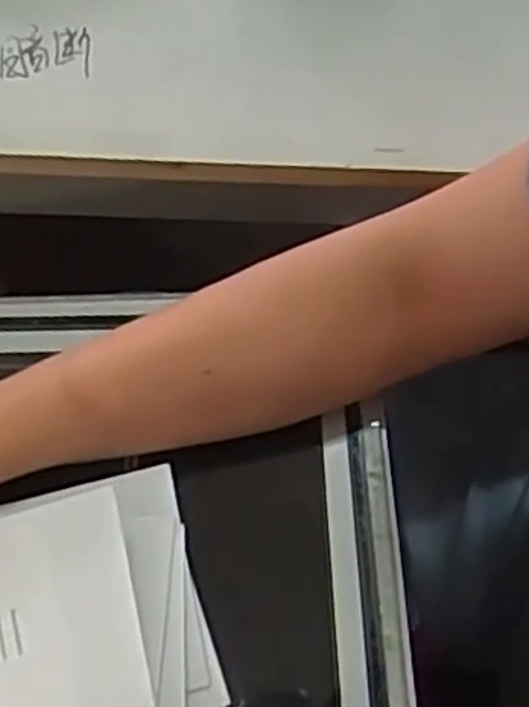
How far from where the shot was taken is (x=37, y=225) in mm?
573

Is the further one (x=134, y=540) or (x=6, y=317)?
(x=6, y=317)

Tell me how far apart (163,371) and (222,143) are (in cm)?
22.5

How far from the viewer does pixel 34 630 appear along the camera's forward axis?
35.0 cm

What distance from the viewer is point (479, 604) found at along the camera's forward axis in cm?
55.8

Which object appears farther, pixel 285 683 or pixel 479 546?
pixel 285 683

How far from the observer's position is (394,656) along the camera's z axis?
378 millimetres

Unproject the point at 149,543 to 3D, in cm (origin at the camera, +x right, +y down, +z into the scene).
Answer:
(-4.5, 7.5, 37.4)

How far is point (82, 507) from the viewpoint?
368 mm

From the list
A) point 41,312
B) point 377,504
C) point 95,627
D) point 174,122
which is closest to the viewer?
point 95,627

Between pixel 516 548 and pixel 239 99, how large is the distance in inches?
12.69

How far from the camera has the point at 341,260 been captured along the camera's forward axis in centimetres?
38.1

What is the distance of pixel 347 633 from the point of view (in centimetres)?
38.2

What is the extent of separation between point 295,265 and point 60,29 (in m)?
0.19

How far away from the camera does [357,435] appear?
16.36 inches

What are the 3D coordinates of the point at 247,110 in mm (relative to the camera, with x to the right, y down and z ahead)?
(-11, -149, 533)

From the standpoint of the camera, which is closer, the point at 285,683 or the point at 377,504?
the point at 377,504

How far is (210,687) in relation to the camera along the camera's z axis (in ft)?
1.20

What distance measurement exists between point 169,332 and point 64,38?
179 mm

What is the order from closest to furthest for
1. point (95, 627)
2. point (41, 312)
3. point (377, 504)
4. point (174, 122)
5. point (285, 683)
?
point (95, 627), point (377, 504), point (41, 312), point (174, 122), point (285, 683)

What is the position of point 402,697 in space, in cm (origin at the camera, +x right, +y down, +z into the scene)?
(5.6, 13.7, 37.4)

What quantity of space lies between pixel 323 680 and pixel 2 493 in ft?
1.49

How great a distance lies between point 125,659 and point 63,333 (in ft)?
0.53
